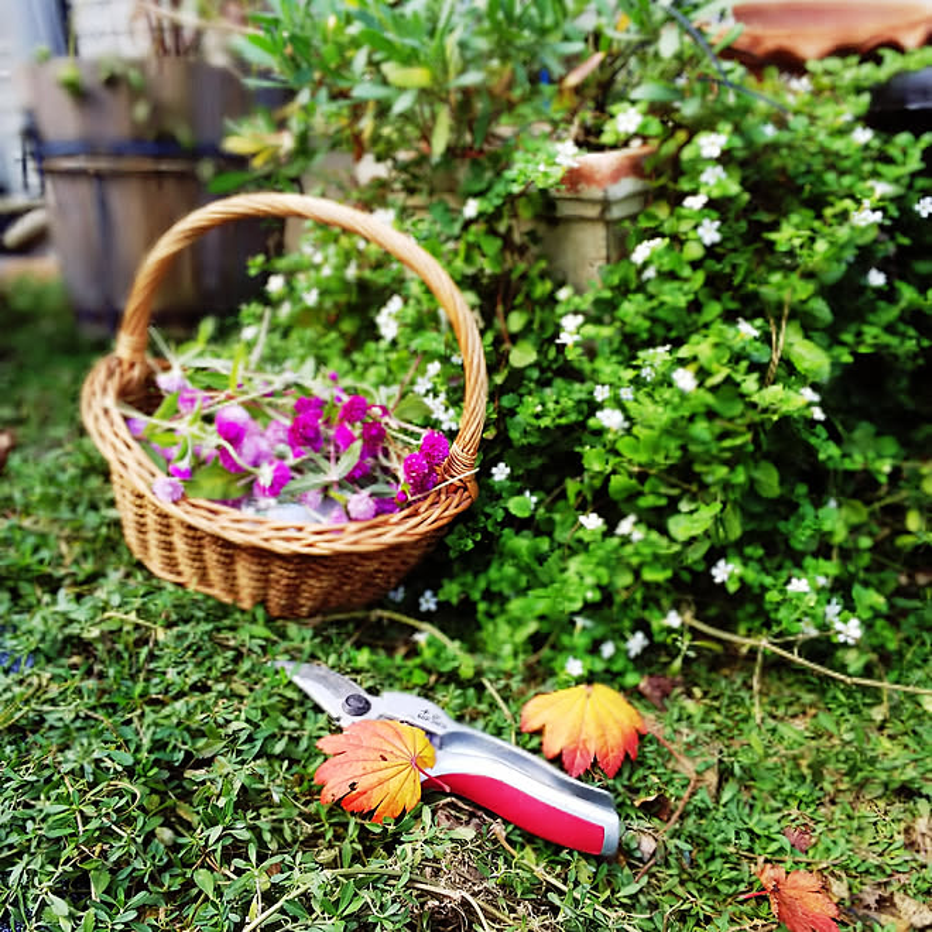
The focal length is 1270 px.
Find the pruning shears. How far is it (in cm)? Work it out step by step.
Pixel: (478, 763)
Edges: (277, 661), (616, 839)
Apparent size = sqrt((616 - 277)**2 + (839 - 661)**2) = 383 px
Actual size ~ 19.2 cm
Distance from the camera = focal length * actual size / apparent size = 1270 * 19.2 / 383 = 63.7 cm
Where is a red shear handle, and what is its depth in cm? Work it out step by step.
Pixel: (530, 812)
Edges: (438, 777), (609, 852)
Apparent size = sqrt((609 - 438)**2 + (852 - 777)**2) = 187 px
Actual size ~ 9.2 cm
Distance from the camera = focal length * actual size / apparent size = 1270 * 9.2 / 187 = 62.5 cm
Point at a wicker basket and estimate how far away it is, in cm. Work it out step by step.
Pixel: (246, 537)
Edges: (237, 198), (297, 613)
Apparent size = sqrt((297 - 237)**2 + (613 - 198)**2) = 419 px
Actual size ~ 23.7 cm
Distance from the camera = focal length * actual size / apparent size = 1270 * 23.7 / 419 = 71.8 cm
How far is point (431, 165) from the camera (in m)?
0.843
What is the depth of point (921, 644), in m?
0.764
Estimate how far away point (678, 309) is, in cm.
75.0
